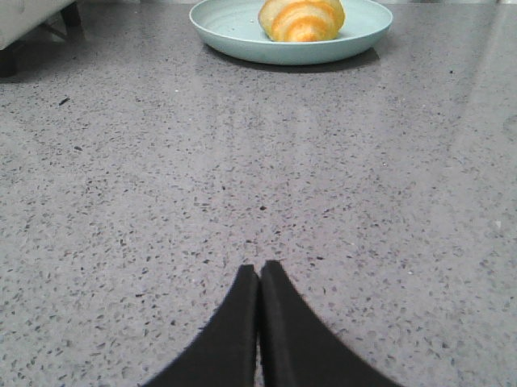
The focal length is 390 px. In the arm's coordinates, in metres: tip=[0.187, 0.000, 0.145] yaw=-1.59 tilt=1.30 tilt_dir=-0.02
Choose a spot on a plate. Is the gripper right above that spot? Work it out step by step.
Plate: pixel (234, 28)
Where the gripper would land: (266, 363)
Gap right in the image ≈ -0.022 m
Gap up in the image ≈ 0.376 m
Image right, in the arm's axes = (cos(yaw), sin(yaw)) = (cos(-1.59), sin(-1.59)) = (-0.019, -1.000)
Image up, in the arm's axes = (-sin(yaw), cos(yaw)) = (1.000, -0.019)
Move = gap right × image right + gap up × image up = -0.022 × (-0.019, -1.000) + 0.376 × (1.000, -0.019) = (0.376, 0.015) m
Goal = tip + move = (0.187, 0.000) + (0.376, 0.015) = (0.563, 0.015) m
Distance to move = √(0.376² + 0.015²) = 0.376 m
Lined up (within 0.02 m)? 0.376 ≥ 0.02, so no
